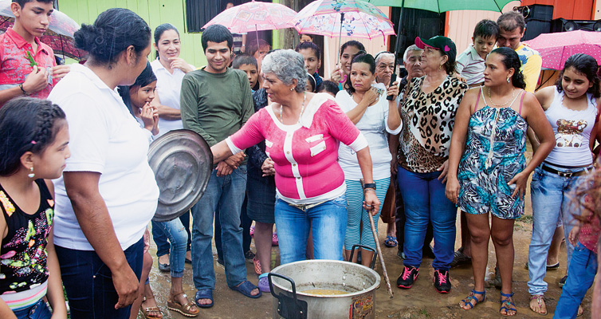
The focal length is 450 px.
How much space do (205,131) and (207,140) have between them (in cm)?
9

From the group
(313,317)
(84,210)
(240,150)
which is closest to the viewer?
(84,210)

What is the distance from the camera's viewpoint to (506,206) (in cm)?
351

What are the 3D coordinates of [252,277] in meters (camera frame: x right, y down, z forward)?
(-0.47, 1.13, 4.31)

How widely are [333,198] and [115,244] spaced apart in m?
1.49

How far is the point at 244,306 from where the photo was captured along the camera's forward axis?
3.72 meters

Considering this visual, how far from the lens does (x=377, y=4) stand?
4.71 m

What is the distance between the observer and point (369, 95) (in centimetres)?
390

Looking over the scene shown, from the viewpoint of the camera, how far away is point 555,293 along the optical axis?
157 inches

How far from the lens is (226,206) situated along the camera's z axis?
12.2ft

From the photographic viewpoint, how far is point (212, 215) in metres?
3.59

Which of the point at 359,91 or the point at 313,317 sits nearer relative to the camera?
the point at 313,317

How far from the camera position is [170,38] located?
427cm

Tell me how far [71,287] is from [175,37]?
2965 mm

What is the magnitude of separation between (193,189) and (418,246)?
7.49 feet

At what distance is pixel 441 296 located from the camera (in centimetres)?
396

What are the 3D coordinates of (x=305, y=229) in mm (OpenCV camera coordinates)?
(36, 485, 3109)

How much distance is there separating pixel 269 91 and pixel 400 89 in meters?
1.95

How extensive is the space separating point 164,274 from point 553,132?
3.62 meters

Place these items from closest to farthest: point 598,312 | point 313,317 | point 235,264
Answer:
point 598,312 < point 313,317 < point 235,264

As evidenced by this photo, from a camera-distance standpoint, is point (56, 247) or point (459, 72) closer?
point (56, 247)

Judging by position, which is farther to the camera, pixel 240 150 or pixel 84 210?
pixel 240 150

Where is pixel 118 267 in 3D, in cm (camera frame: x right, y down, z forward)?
(-74, 44, 183)
